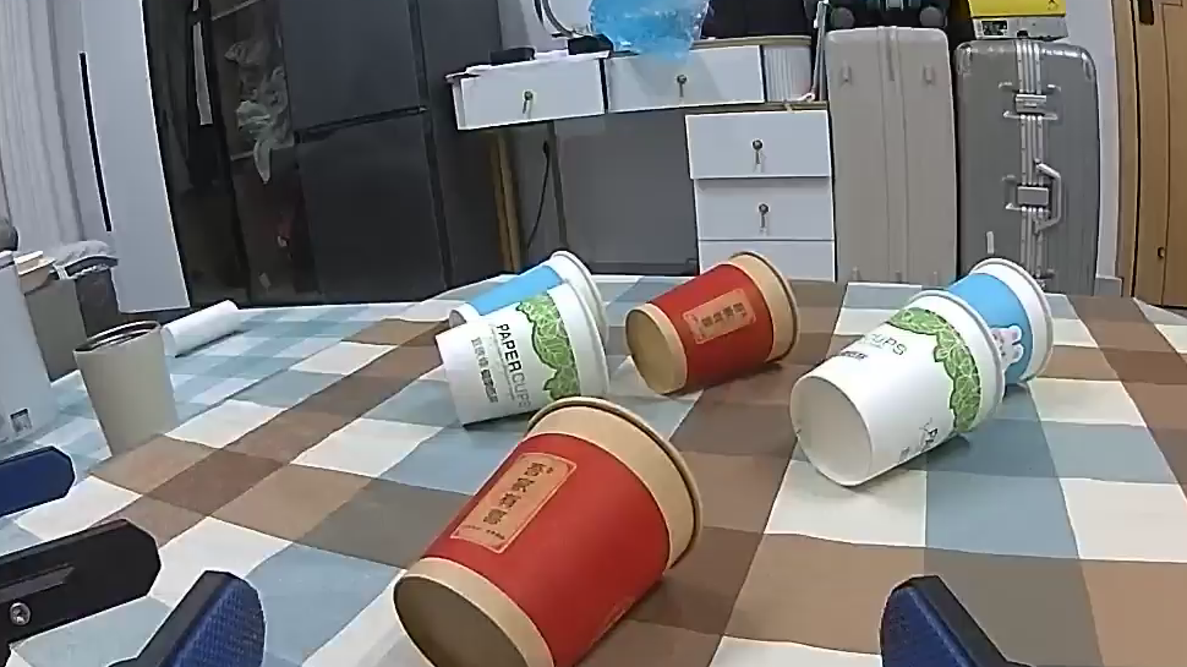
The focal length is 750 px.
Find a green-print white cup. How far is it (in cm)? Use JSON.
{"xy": [524, 351], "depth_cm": 40.6}
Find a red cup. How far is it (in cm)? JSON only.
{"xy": [557, 547], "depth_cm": 21.1}
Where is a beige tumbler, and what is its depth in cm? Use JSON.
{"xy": [126, 381], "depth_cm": 56.8}
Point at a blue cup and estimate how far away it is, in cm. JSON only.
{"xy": [1007, 309], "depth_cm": 35.3}
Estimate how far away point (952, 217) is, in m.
1.57
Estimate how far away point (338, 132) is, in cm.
209.8
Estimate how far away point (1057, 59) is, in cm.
131.0
